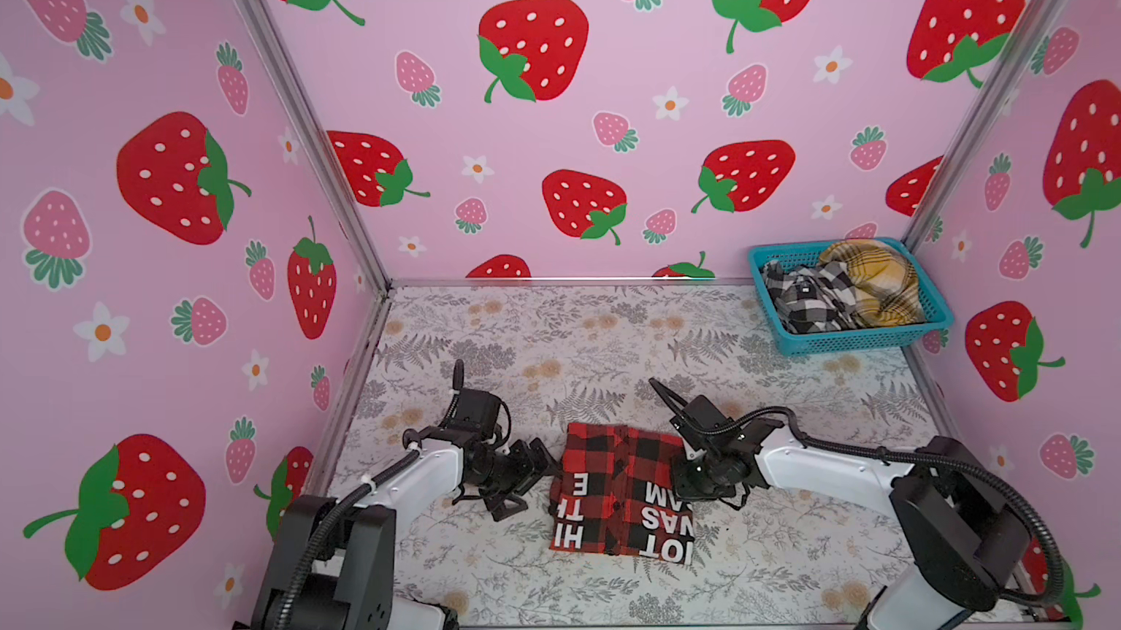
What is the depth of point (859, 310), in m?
1.093
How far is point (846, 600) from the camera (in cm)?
80.9
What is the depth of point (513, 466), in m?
0.802
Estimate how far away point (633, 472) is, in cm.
89.1
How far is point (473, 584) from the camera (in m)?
0.826
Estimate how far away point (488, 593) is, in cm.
81.8
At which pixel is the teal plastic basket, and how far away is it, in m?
(937, 317), 1.063 m
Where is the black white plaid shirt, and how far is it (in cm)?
(807, 301), 106.4 cm
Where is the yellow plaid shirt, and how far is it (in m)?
(887, 281), 1.081 m
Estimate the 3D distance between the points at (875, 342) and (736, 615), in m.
0.604
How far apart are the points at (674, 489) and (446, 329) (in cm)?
61.9
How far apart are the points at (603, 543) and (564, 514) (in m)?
0.077
